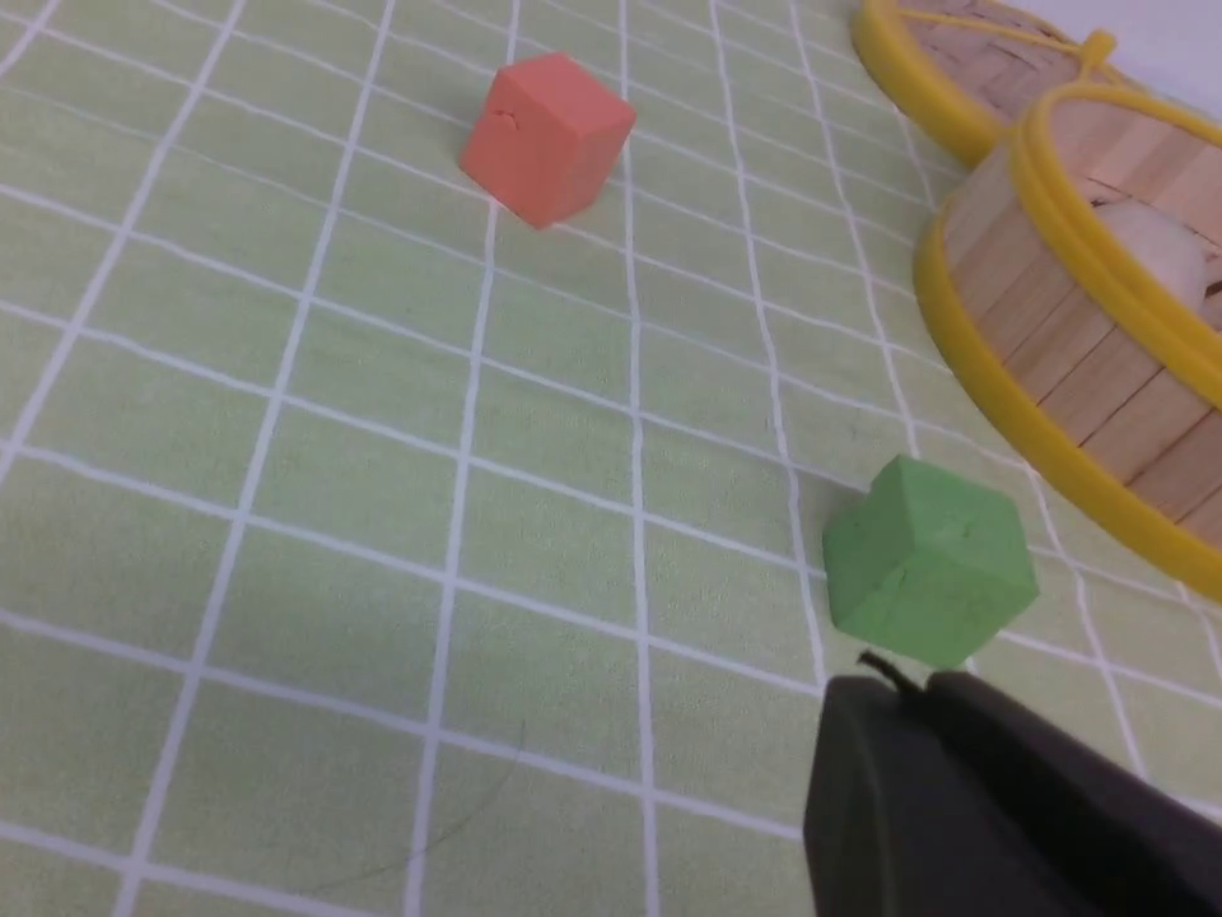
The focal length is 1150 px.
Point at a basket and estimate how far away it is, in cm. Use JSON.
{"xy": [1113, 377], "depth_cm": 36.0}
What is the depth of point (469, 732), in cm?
23.2
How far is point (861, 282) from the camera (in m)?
0.428
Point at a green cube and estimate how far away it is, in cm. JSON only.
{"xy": [927, 558], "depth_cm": 27.6}
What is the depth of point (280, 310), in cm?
29.6
